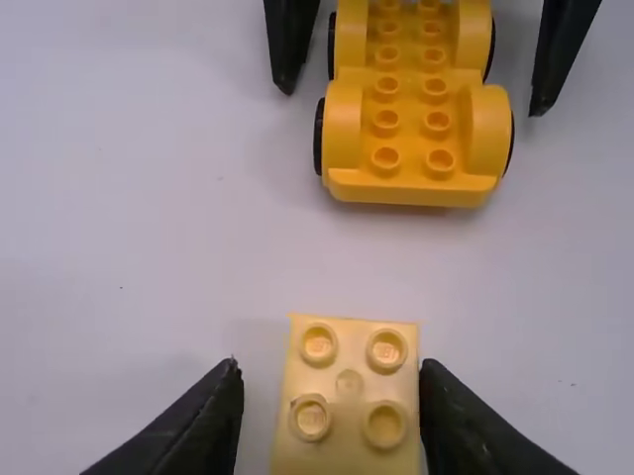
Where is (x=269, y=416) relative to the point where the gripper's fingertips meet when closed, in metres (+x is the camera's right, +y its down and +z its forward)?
(-0.016, 0.013, 0.010)

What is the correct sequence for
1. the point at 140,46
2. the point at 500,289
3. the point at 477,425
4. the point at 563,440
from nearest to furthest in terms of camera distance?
1. the point at 477,425
2. the point at 563,440
3. the point at 500,289
4. the point at 140,46

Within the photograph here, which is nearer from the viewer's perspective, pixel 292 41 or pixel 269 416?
pixel 269 416

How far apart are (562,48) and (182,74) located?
0.490ft

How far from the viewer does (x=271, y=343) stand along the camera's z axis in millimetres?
114

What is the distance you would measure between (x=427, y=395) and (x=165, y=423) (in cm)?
5.4

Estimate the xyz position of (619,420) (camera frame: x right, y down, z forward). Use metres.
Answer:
(0.077, 0.047, 0.101)

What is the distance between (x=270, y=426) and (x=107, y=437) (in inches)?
1.76

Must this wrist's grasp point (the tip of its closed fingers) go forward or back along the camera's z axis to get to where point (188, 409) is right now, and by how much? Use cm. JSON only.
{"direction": "back", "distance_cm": 2.8}

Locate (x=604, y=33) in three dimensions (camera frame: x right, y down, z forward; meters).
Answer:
(0.127, -0.095, 0.175)

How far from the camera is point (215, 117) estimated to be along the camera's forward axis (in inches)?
6.28

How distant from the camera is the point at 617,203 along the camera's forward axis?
0.434 feet

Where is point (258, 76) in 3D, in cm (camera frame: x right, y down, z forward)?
(-3.0, -7.3, 17.0)

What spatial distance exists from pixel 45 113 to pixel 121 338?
11.4 cm

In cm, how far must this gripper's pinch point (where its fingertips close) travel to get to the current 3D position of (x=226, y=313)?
4.1

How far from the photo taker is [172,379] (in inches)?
4.35

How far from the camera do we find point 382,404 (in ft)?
0.274

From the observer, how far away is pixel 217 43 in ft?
0.599

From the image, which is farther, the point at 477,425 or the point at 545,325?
the point at 545,325

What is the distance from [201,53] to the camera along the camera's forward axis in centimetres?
17.9

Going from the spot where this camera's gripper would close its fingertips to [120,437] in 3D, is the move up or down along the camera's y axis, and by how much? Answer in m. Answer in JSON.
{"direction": "down", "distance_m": 0.019}

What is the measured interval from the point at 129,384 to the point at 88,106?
4.85 inches

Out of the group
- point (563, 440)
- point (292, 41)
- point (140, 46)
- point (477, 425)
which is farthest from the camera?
point (140, 46)

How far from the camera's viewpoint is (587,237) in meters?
0.127

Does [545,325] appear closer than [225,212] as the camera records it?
Yes

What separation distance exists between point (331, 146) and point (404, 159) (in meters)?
0.023

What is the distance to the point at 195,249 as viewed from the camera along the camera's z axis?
0.130m
